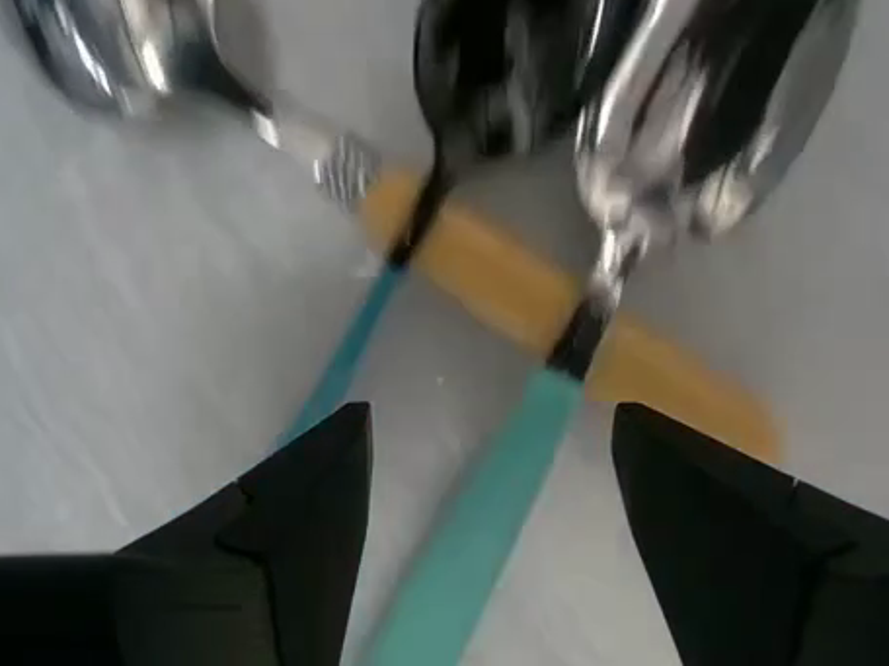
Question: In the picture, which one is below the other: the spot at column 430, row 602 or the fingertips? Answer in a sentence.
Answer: In the picture, the spot at column 430, row 602 is below the fingertips.

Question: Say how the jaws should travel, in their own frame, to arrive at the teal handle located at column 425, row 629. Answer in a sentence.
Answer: It's 1.2 cm to the left, 6.3 cm down and 1.7 cm forward in the gripper's frame.

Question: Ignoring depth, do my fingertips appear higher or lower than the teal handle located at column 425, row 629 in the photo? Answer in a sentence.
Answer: The fingertips are higher in the photo.

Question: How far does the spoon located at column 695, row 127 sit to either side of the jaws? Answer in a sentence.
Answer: The lateral shift required before the jaws line up with the spoon located at column 695, row 127 is 3.4 cm to the right.

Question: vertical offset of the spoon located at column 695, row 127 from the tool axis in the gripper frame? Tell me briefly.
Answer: It's 5.0 cm up in the gripper's frame.

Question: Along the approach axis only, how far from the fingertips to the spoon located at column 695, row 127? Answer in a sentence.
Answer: The approach depth from the fingertips to the spoon located at column 695, row 127 is about 1.4 cm.

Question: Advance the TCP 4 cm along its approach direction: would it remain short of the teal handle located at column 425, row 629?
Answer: No.

